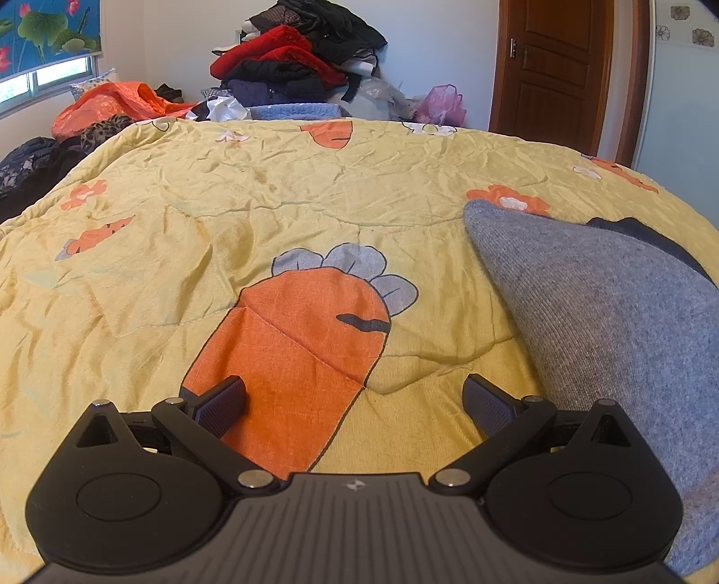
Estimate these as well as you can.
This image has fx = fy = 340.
The camera sees pixel [108, 81] at a depth of 54.8 in.
Pixel [266, 220] lies at roughly 11.0 in from the camera.
Straight-line distance, pixel [413, 109] to pixel [216, 306]: 81.0 in.
From the lens, pixel [312, 258] is about 9.1 in away.
The nearer to the camera, of pixel [216, 306] and pixel [388, 476], is pixel [388, 476].
